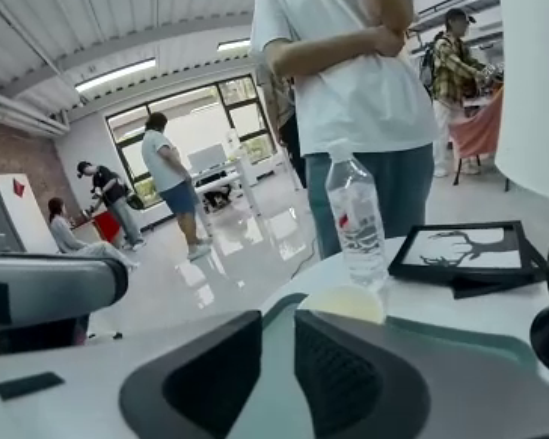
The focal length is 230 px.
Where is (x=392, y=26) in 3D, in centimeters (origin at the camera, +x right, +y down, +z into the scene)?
(28.3, -44.5, 39.0)

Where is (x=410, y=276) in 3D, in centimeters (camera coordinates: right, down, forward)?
(20.9, 9.1, 32.0)

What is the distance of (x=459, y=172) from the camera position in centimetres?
187.5

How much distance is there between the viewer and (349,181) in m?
0.291

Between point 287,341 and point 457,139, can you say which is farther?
point 457,139

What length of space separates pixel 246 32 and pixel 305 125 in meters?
3.817

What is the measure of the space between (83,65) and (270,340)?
12.172ft

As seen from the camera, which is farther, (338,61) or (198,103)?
(198,103)

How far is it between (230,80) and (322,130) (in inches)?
192.95

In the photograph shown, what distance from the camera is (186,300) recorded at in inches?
67.29

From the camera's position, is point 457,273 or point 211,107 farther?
point 211,107

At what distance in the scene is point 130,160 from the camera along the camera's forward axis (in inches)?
158.84

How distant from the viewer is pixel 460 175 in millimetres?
2013

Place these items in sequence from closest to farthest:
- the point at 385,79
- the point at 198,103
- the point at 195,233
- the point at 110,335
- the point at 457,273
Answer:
the point at 457,273
the point at 385,79
the point at 110,335
the point at 195,233
the point at 198,103

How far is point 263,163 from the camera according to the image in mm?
4766

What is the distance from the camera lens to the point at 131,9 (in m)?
1.670

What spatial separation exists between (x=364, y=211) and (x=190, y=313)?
1.609 metres

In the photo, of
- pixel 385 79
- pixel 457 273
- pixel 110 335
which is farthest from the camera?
pixel 110 335

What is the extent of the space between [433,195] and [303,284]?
2.106 m

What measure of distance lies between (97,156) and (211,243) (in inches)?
130.35

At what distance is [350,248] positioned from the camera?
32.7 centimetres

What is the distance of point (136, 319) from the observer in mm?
1635

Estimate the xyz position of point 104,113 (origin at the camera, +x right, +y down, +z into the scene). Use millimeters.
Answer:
(-3370, -2032, 3572)
